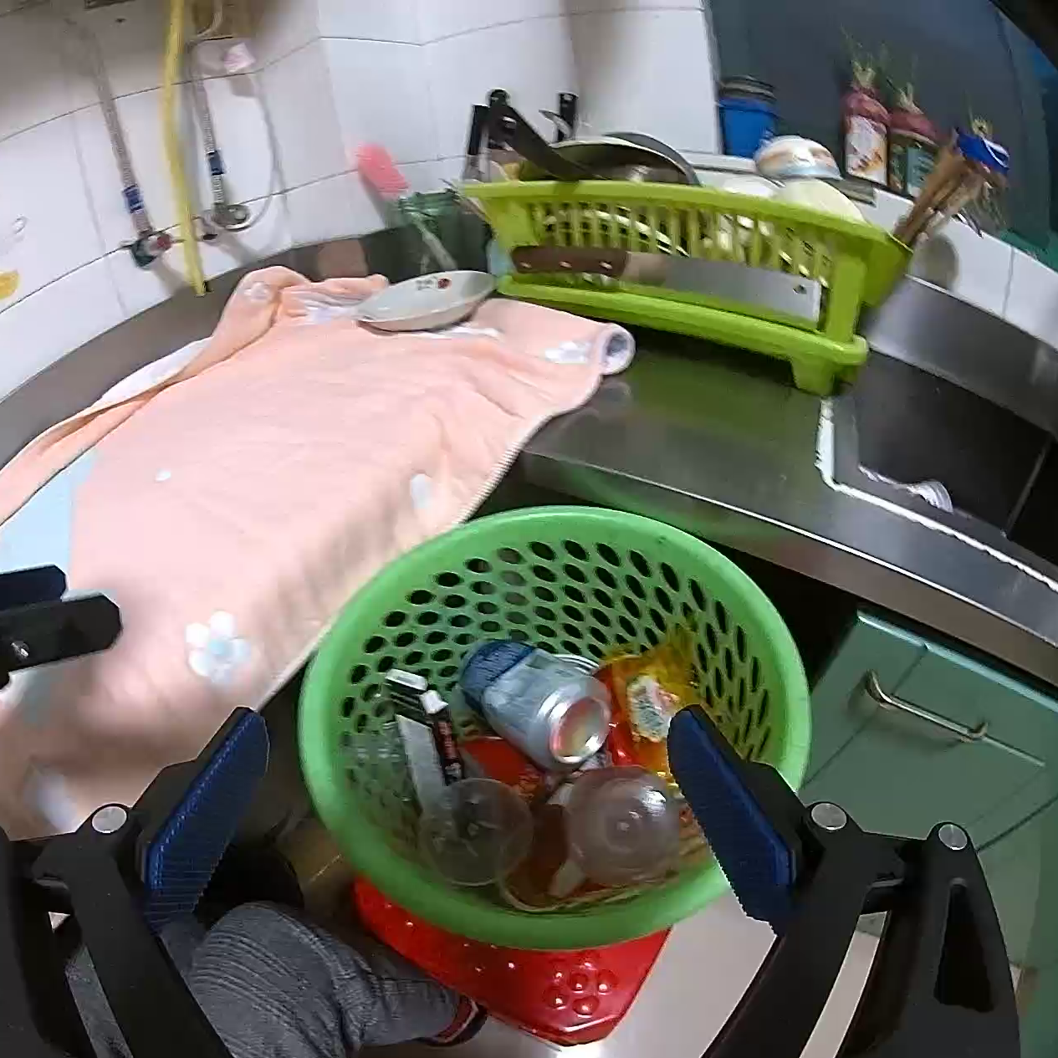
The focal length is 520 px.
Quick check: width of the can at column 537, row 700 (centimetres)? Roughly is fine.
roughly 6cm
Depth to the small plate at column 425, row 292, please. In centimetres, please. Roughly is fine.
64cm from the camera.
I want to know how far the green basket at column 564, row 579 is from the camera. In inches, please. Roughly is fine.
Its depth is about 15in.
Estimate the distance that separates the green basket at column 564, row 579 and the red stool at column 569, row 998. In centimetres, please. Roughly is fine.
About 35cm, straight-line.
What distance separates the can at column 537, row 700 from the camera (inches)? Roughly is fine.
Roughly 12in.
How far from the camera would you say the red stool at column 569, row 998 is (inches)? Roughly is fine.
The camera is 12in from the red stool at column 569, row 998.
